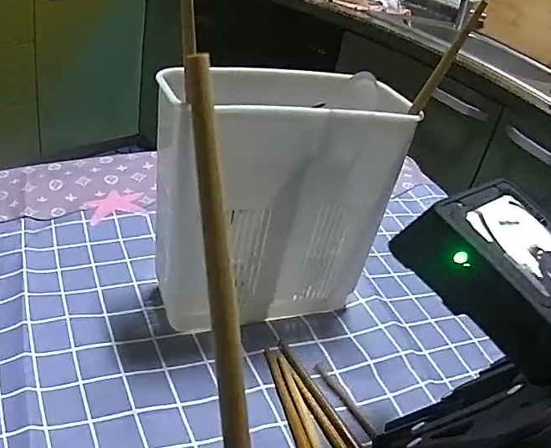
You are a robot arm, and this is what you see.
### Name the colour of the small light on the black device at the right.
The light is green.

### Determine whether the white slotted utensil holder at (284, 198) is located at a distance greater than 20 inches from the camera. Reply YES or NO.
NO.

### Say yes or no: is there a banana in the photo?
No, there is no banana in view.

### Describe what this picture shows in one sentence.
A white slotted container stands on a blue checked cloth in a kitchen, with several thin brown sticks around it and a black device with a lit indicator at the right.

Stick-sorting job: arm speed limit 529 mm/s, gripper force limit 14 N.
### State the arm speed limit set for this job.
529 mm/s

